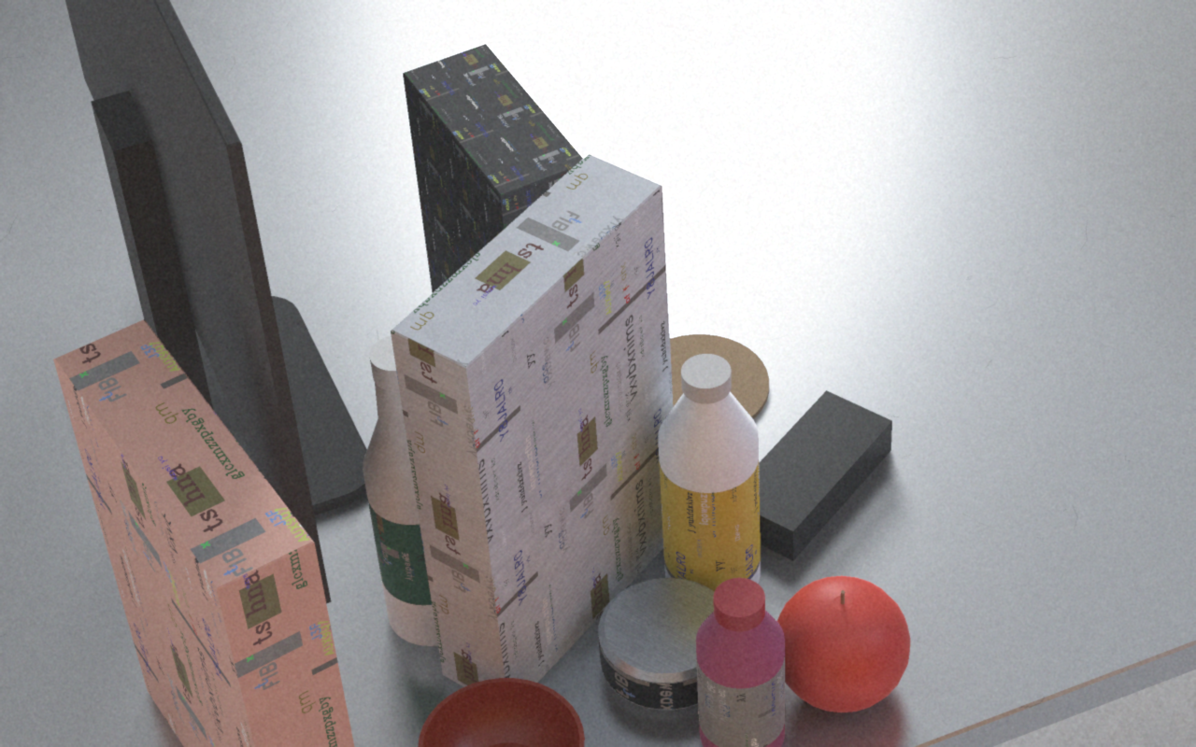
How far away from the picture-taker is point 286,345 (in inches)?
70.96

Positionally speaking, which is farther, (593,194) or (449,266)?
(449,266)

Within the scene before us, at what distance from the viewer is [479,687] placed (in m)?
1.536

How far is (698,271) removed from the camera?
185.1 cm

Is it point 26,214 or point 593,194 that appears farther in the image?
point 26,214

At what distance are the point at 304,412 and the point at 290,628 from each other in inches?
17.99

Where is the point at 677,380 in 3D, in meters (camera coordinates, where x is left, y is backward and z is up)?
(-0.056, -1.764, -0.005)

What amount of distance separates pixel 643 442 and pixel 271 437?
247 millimetres

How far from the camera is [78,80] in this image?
205.7cm

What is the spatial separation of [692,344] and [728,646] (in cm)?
37.3

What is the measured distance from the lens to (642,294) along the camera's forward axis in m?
1.491

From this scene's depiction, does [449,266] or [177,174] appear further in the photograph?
[449,266]

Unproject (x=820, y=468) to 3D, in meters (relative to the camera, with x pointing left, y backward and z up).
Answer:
(-0.147, -1.662, -0.063)

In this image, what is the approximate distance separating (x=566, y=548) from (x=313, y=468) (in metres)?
0.249

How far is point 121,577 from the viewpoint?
1.499m

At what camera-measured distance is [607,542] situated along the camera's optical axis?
5.201 ft

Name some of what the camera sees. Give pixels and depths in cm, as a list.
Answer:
- can (654, 641): 155.6 cm
- block (818, 471): 166.1 cm

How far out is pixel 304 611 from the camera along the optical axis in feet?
4.293
